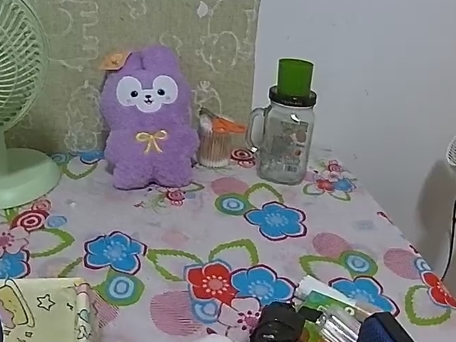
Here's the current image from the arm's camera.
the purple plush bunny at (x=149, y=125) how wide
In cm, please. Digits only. 13
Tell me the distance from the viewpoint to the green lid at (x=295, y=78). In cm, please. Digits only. 58
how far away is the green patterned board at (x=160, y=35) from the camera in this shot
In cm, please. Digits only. 66
